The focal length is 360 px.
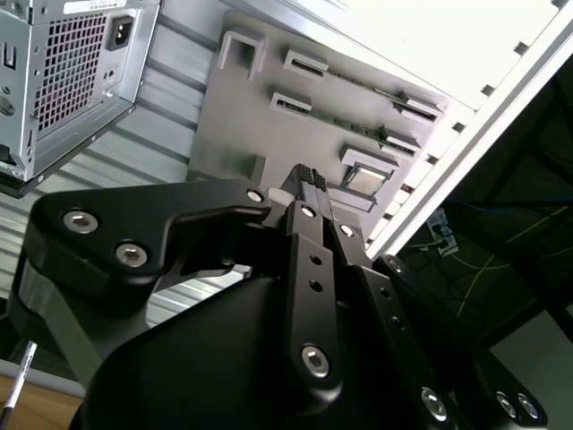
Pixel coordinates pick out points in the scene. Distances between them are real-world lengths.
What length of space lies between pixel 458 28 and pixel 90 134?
315mm

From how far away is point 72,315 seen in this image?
2.62 inches

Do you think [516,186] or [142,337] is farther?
[516,186]

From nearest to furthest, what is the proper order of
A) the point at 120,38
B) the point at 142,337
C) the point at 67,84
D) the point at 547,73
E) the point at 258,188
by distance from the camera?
the point at 142,337 < the point at 258,188 < the point at 67,84 < the point at 120,38 < the point at 547,73

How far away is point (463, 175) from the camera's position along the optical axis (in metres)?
0.38

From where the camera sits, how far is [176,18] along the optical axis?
0.30m

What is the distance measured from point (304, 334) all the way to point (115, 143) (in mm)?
366

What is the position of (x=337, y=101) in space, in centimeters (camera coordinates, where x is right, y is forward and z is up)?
(4.8, 33.0, 10.4)

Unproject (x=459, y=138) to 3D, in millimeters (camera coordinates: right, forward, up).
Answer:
(175, 353, 75)

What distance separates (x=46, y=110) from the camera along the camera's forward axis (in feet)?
0.73

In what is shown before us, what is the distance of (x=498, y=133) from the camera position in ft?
1.14

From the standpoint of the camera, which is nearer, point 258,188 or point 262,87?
point 258,188

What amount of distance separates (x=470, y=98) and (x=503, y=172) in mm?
1076

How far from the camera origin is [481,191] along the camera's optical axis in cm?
127.6

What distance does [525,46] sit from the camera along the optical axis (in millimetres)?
305

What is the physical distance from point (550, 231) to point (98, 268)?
5.551ft

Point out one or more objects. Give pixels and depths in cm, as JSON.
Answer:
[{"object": "tray", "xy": [241, 126], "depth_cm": 34.9}, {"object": "chip", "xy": [363, 179], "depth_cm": 36.4}]

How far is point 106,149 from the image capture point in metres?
0.38
